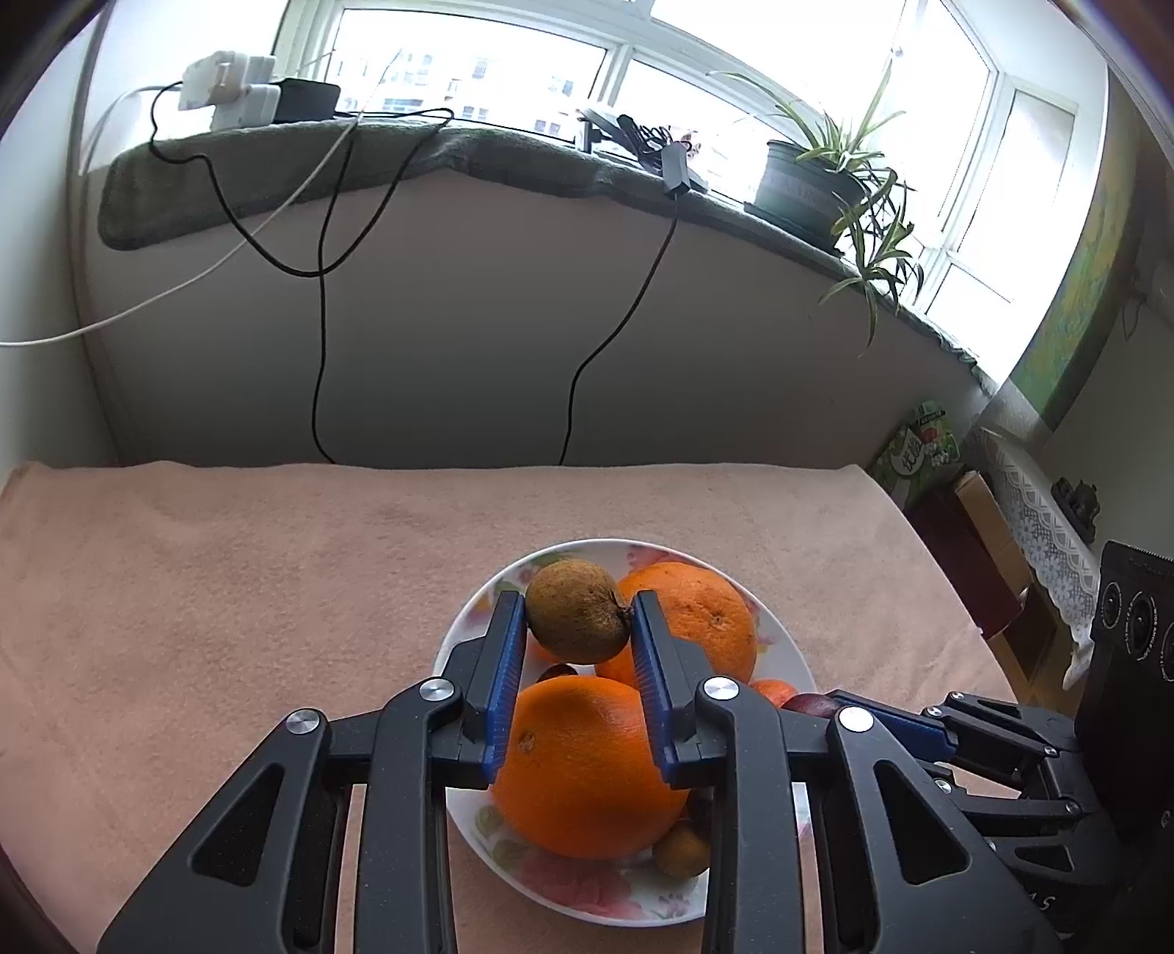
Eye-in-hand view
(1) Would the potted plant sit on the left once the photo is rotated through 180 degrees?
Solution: yes
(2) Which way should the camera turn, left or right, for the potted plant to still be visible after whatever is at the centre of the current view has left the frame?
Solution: right
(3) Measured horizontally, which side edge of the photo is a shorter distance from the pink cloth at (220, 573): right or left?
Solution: left
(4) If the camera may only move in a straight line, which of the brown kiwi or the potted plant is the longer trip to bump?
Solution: the potted plant
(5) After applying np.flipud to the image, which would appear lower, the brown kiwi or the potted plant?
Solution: the potted plant
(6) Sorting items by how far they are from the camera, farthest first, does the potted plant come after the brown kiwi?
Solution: no
